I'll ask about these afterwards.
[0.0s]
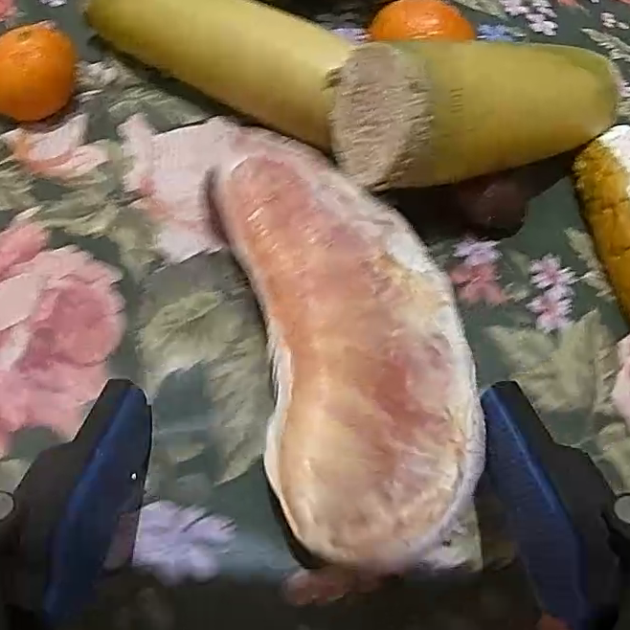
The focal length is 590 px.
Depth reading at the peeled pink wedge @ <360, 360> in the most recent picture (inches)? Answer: Roughly 4.2 in.
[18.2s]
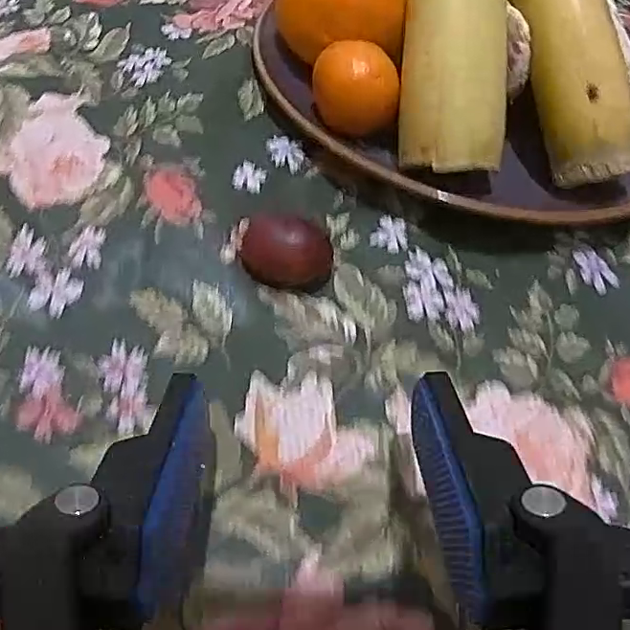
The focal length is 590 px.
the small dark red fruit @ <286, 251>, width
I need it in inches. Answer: 1.1 in
